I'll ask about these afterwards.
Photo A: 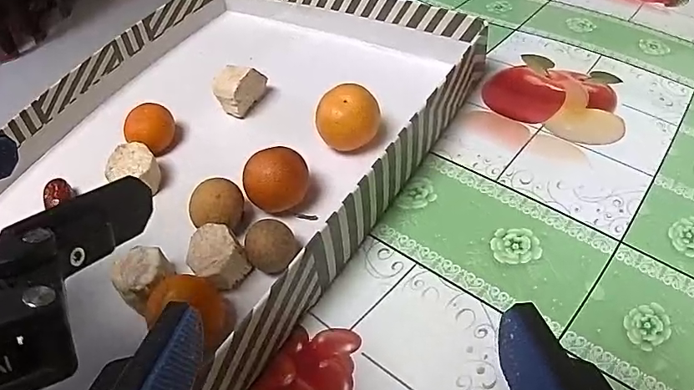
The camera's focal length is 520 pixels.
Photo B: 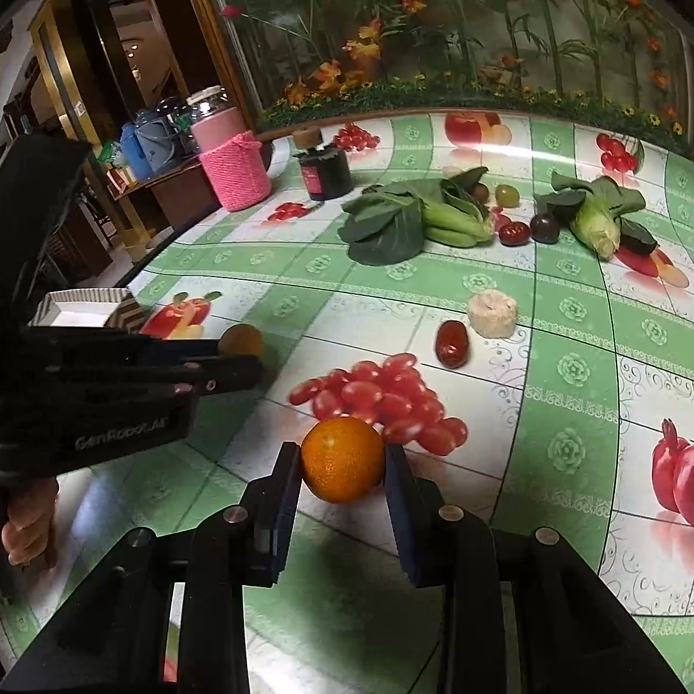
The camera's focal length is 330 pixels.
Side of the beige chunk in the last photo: right.
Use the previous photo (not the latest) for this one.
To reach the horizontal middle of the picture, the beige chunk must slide right.
